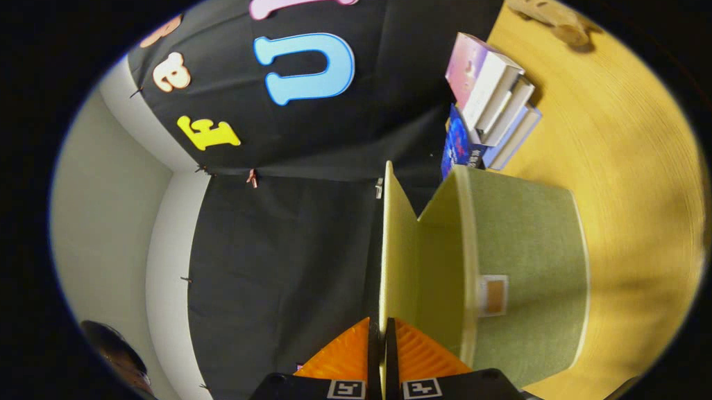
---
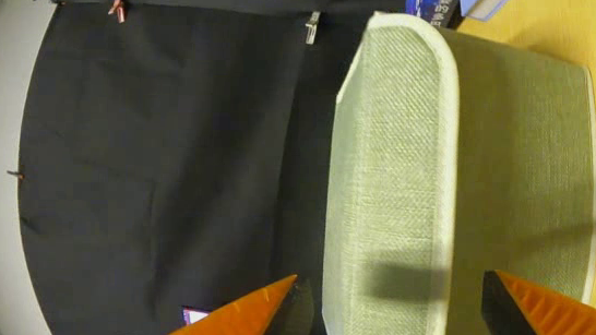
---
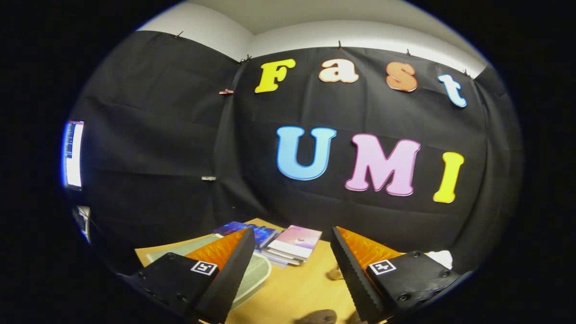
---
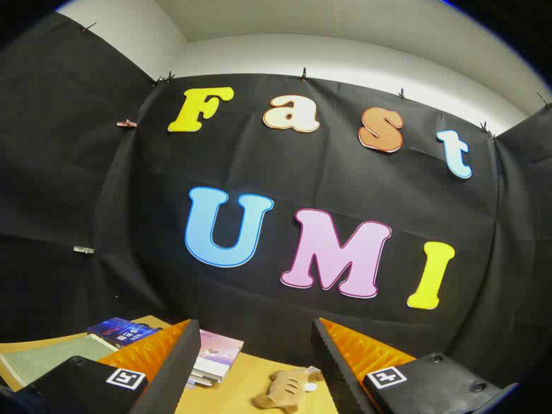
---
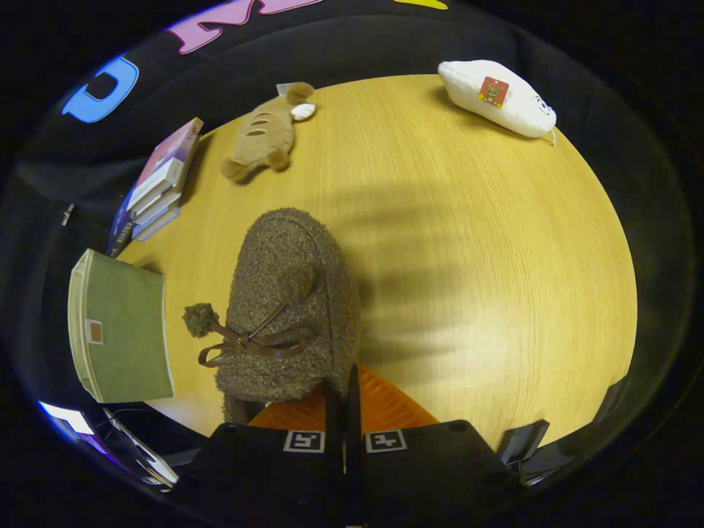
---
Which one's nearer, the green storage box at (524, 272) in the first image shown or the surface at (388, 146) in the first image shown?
the green storage box at (524, 272) in the first image shown
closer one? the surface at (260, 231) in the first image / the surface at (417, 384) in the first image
the surface at (417, 384) in the first image
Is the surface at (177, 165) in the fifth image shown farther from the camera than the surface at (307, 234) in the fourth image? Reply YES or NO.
NO
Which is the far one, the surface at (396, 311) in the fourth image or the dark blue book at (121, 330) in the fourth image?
the surface at (396, 311) in the fourth image
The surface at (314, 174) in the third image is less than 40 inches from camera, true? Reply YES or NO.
YES
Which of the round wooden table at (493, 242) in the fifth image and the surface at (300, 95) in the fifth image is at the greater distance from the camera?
the surface at (300, 95) in the fifth image
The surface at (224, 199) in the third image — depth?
42.2 inches
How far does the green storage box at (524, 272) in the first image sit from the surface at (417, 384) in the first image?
6.1 inches
